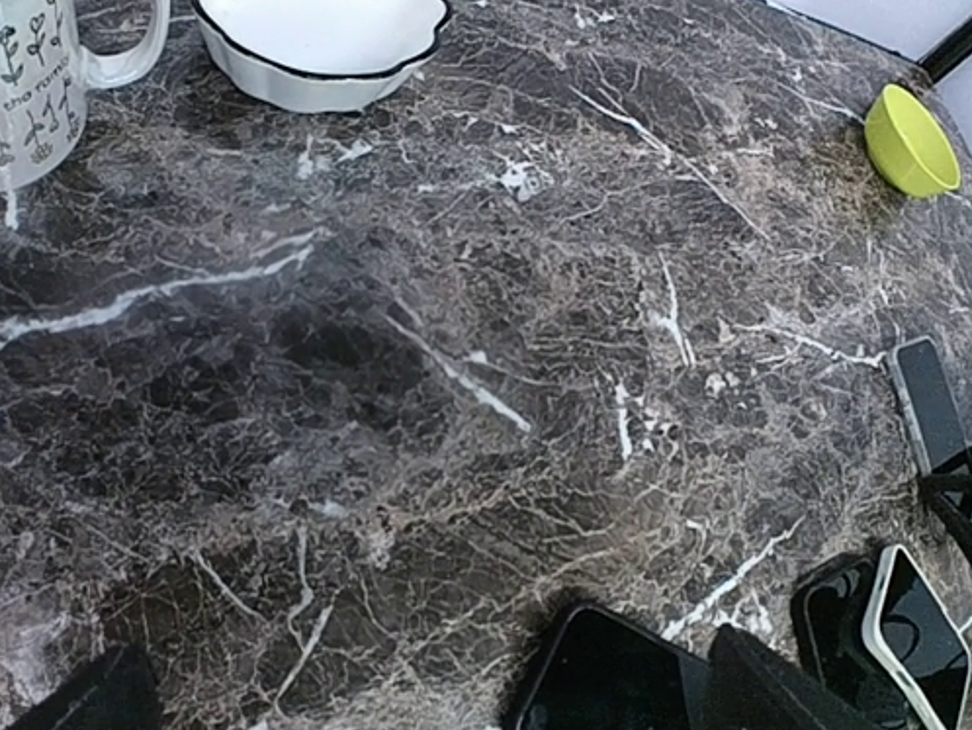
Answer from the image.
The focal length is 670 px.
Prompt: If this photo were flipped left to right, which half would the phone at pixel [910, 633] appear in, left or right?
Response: Left

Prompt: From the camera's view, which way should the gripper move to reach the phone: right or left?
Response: Right

